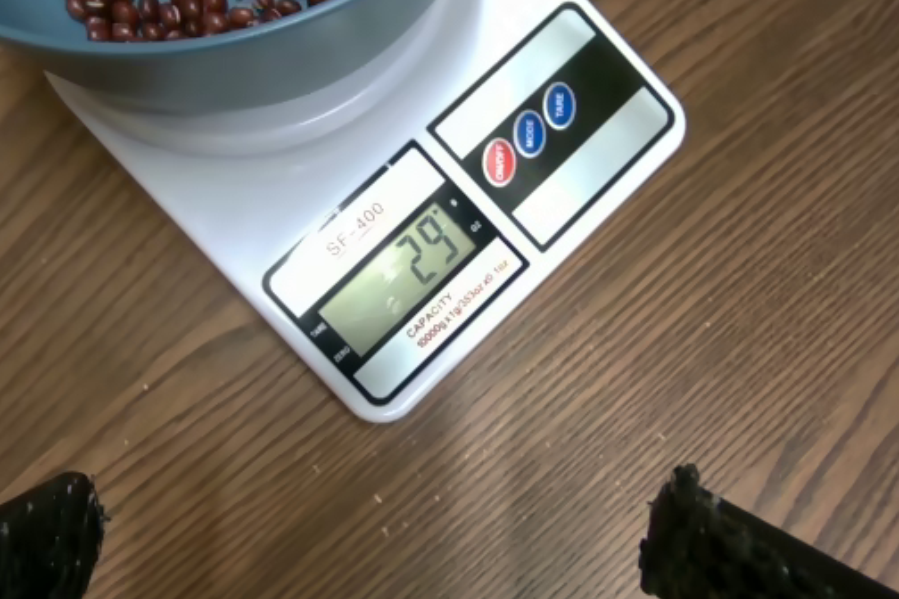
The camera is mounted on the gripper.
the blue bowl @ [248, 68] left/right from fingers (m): left: 0.028
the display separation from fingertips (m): 0.100
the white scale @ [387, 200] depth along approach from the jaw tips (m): 0.109
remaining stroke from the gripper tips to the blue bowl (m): 0.061
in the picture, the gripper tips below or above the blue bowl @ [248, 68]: below
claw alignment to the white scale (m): right: 0.002 and up: 0.020
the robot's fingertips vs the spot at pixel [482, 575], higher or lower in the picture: higher
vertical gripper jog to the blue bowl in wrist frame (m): up: 0.063
